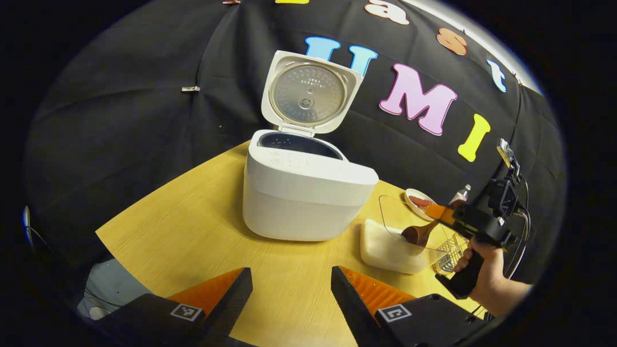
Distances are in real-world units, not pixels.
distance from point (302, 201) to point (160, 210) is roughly 12.5 inches
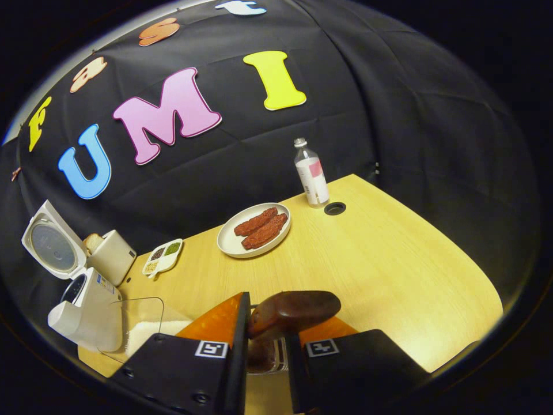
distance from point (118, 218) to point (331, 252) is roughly 32.2 inches
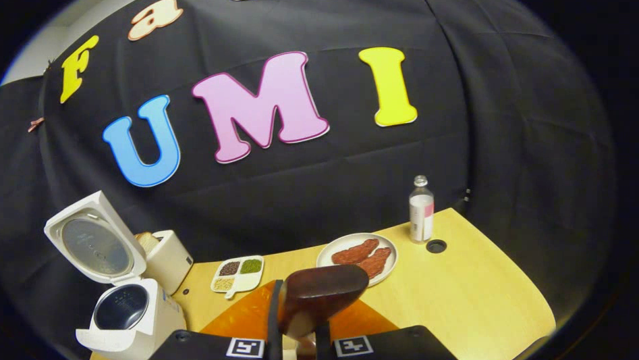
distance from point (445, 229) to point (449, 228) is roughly 0.5 inches
